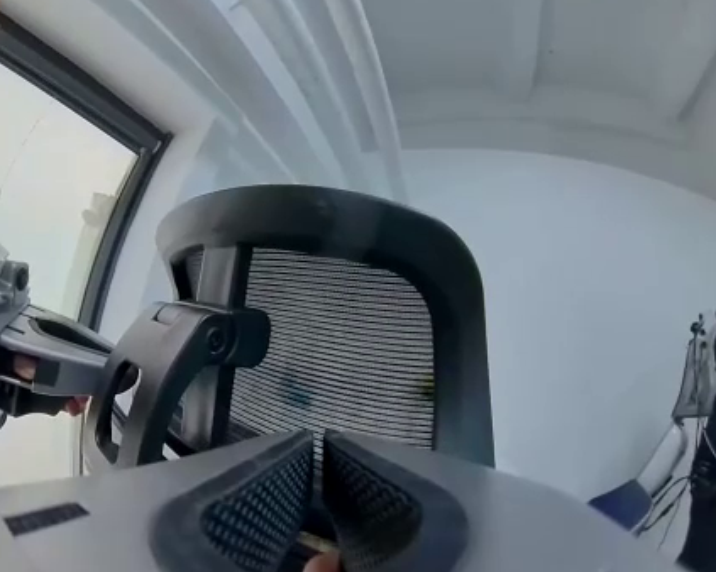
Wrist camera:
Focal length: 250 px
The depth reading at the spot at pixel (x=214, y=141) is 74 cm.
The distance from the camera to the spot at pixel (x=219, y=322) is 11 cm.
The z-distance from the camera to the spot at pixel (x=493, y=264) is 130 cm.
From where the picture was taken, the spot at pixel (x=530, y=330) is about 117 cm away.
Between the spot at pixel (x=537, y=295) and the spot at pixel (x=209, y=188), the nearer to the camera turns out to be the spot at pixel (x=209, y=188).
